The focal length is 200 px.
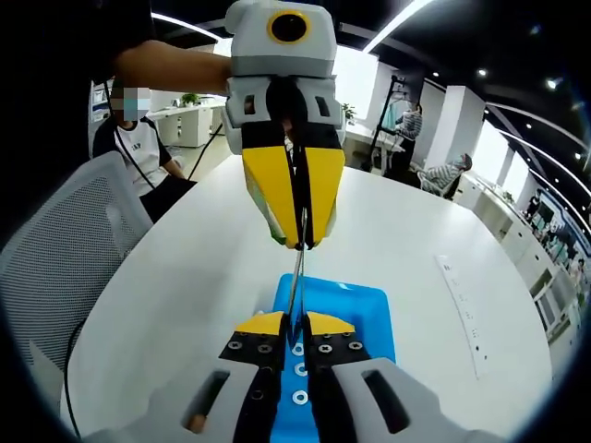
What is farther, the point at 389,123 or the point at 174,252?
the point at 389,123

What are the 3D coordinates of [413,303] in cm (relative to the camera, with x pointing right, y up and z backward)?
(18.5, -12.3, -25.2)

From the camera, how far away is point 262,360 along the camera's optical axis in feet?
0.199

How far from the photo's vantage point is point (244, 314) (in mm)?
207

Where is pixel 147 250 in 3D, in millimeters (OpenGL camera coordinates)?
(-235, -39, -240)

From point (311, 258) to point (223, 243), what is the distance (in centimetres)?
14.1

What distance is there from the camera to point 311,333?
0.082 meters

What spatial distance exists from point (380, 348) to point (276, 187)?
0.188m

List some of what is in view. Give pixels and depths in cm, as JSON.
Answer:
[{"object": "blue container", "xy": [365, 308], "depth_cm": 21.4}, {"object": "counter", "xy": [185, 277], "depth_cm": 22.5}]

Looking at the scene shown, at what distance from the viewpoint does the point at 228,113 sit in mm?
98

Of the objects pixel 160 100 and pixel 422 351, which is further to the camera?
pixel 160 100

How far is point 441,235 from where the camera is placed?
0.441 metres

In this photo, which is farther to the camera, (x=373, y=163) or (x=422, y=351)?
(x=373, y=163)

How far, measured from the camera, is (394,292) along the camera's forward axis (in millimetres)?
269

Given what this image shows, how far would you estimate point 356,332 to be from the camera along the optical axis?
20.5 centimetres

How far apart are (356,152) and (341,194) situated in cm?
248.0

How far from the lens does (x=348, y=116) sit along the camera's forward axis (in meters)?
2.681

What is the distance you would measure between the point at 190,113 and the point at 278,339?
3653 millimetres
